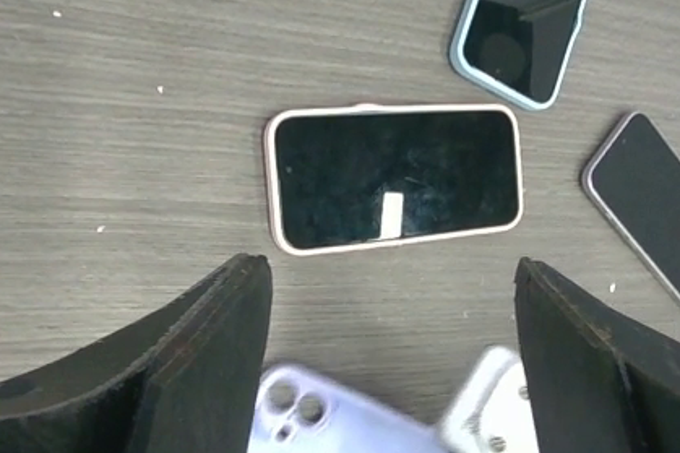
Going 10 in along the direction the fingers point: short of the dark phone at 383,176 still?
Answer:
No.
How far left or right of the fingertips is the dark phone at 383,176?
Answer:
0.3 in to the left.
